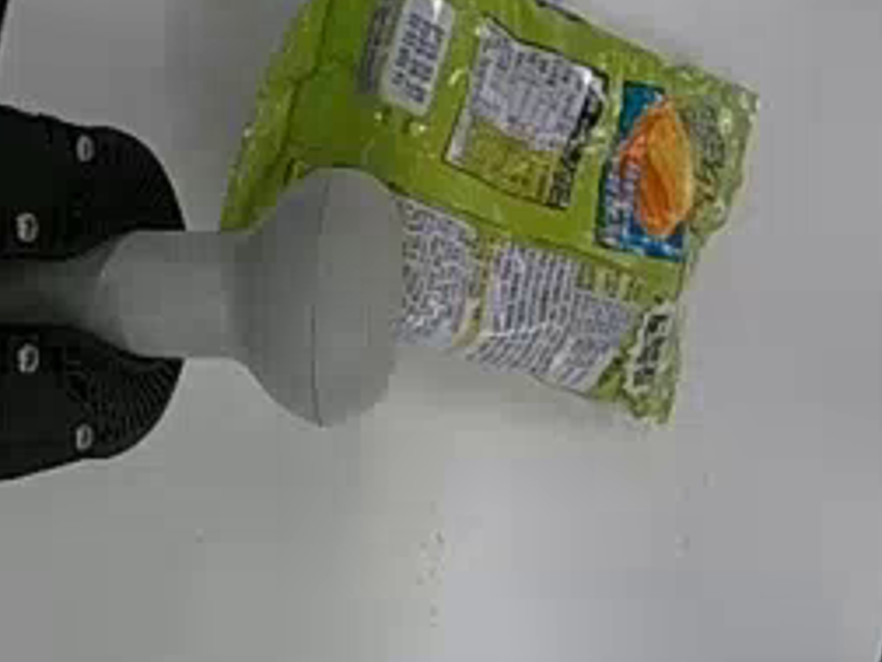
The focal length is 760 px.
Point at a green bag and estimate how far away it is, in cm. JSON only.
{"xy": [554, 145], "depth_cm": 30.4}
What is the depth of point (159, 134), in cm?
28.1
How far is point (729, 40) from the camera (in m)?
0.394
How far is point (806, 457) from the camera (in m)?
0.464
